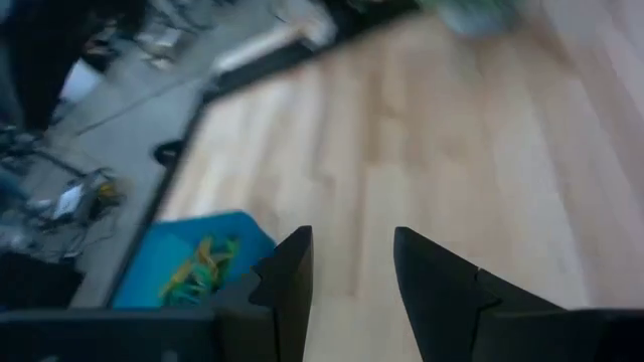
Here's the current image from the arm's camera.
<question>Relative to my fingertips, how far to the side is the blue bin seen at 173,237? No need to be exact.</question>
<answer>left: 0.22 meters</answer>
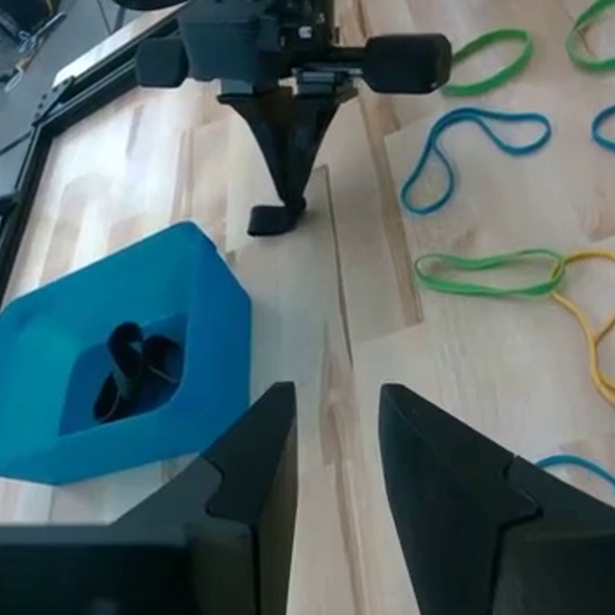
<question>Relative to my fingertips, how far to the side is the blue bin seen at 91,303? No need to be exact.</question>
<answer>left: 0.15 meters</answer>
